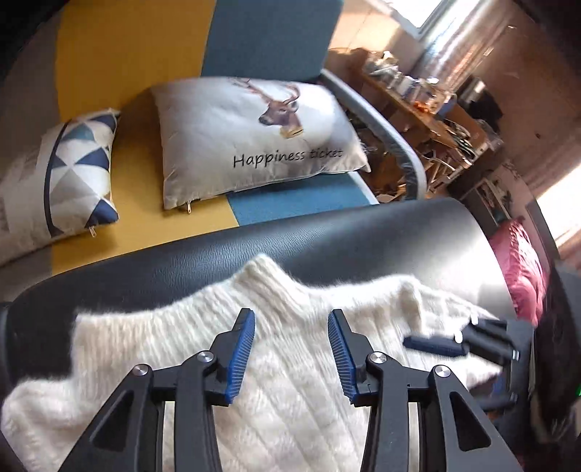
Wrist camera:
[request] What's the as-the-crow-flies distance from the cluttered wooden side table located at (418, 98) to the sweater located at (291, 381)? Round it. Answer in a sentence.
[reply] The distance separating the cluttered wooden side table located at (418, 98) and the sweater located at (291, 381) is roughly 122 cm.
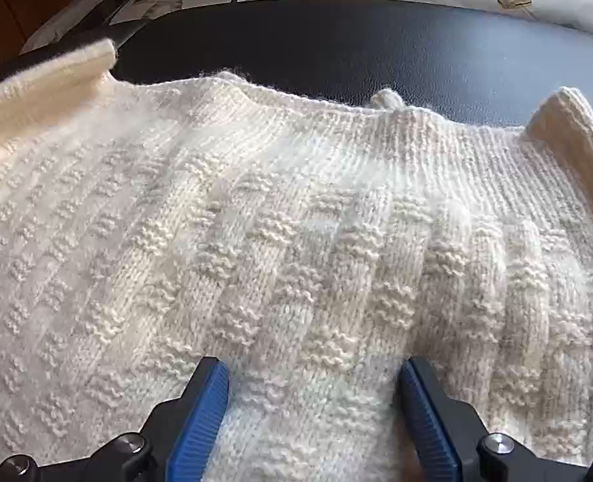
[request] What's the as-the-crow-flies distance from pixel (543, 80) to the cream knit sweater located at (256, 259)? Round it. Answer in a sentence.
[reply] The distance separating pixel (543, 80) and the cream knit sweater located at (256, 259) is roughly 26 cm.
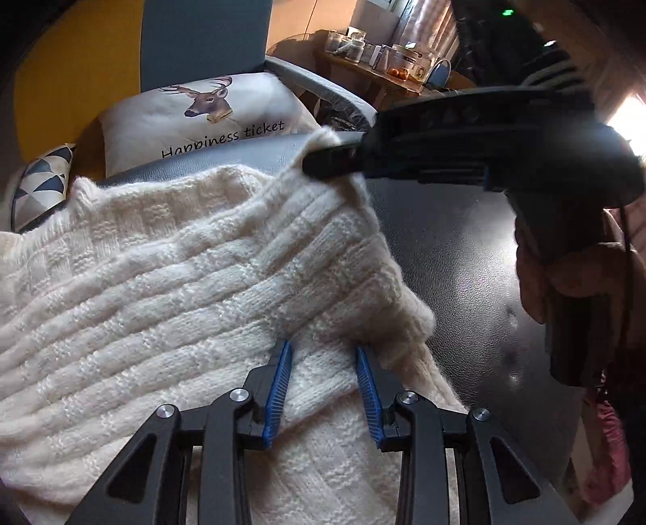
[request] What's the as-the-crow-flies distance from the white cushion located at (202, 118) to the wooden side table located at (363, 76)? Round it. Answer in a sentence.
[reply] The distance separating the white cushion located at (202, 118) and the wooden side table located at (363, 76) is roughly 67 cm.
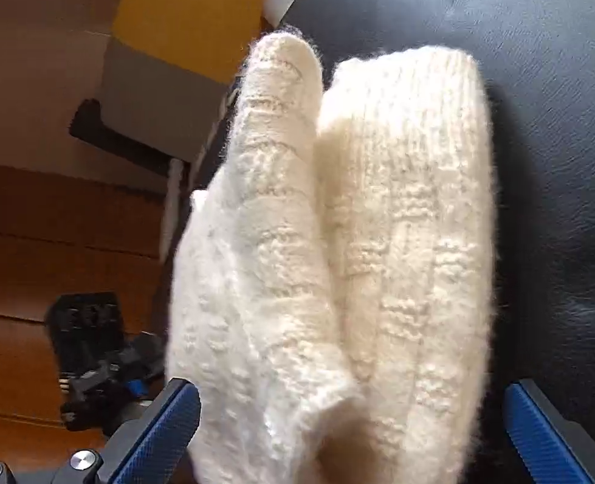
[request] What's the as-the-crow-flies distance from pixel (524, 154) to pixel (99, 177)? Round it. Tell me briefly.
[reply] The distance separating pixel (524, 154) and pixel (99, 177) is roughly 195 cm.
